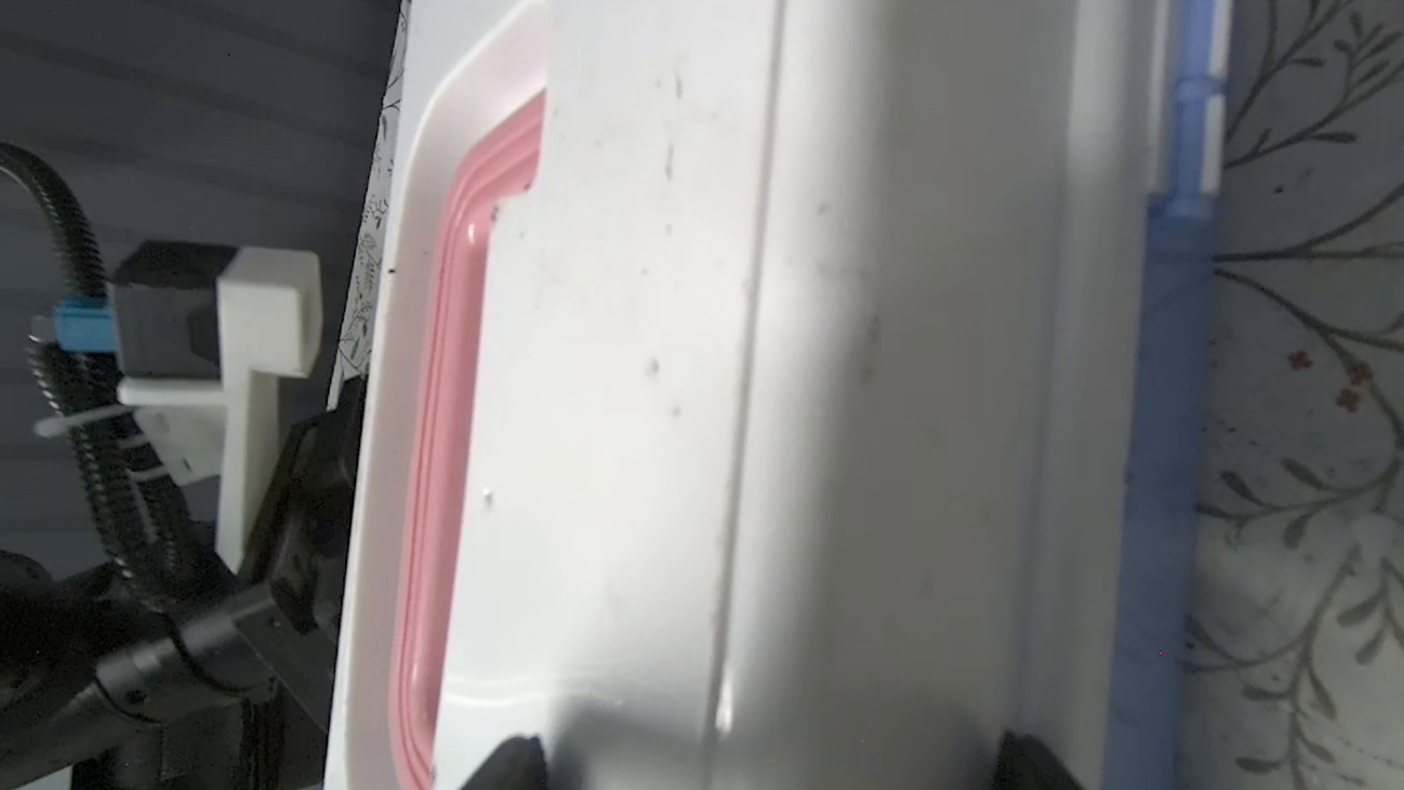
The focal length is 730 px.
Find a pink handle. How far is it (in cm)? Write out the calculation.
Pixel: (497, 173)
Edge pixels: (399, 778), (498, 127)
Span in the image = sqrt((498 - 399)^2 + (778 - 127)^2) = 658 px
Real span: about 12.4 cm
Depth = focal length * real span / span in the image = 730 * 12.4 / 658 = 13.8 cm
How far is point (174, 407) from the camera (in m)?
0.208
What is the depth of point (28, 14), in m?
0.493
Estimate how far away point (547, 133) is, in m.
0.108
